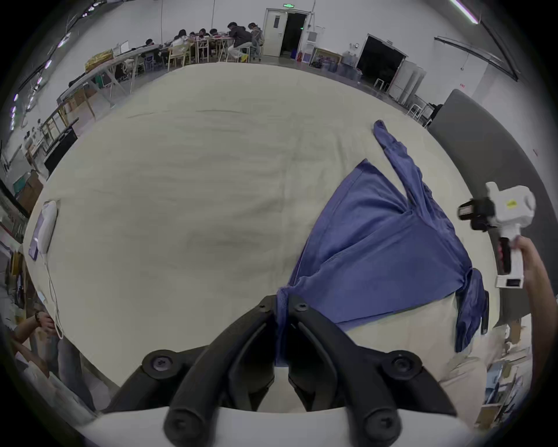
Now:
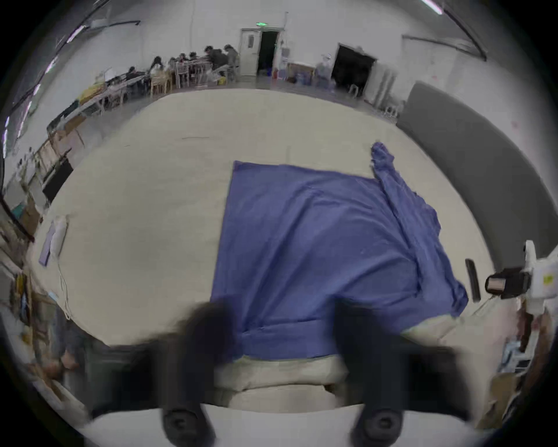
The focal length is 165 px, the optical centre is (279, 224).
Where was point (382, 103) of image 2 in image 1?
[406, 101]
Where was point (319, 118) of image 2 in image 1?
[360, 110]
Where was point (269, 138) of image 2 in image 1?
[313, 124]
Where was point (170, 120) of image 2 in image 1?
[189, 90]
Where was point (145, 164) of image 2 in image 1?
[154, 141]
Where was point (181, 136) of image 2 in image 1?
[203, 108]
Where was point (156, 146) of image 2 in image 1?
[171, 118]
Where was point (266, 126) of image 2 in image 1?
[307, 109]
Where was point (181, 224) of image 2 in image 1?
[204, 236]
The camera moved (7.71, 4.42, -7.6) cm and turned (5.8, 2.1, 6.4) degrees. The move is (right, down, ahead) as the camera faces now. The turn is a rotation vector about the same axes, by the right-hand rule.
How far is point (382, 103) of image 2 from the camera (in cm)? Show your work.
In image 1: (406, 101)
Lens distortion: too large to triangulate
Depth ≈ 426.0 cm
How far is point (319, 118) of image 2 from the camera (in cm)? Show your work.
In image 1: (360, 110)
Lens distortion: too large to triangulate
Depth ≈ 65.8 cm
